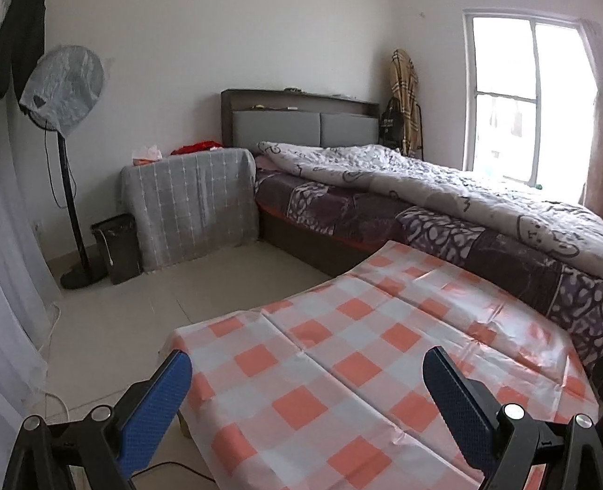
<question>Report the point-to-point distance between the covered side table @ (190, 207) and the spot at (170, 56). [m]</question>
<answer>1.084</answer>
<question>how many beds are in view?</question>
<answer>There is one bed.</answer>
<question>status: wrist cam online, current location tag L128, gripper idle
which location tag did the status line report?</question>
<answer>L128</answer>
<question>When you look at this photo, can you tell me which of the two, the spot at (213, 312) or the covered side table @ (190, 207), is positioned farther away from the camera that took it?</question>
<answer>covered side table @ (190, 207)</answer>
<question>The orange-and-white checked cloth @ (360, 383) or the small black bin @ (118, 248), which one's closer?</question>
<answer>orange-and-white checked cloth</answer>
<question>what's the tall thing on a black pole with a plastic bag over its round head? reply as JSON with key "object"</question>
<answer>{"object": "standing fan"}</answer>
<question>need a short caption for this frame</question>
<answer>Bedroom with bed and covered tables</answer>
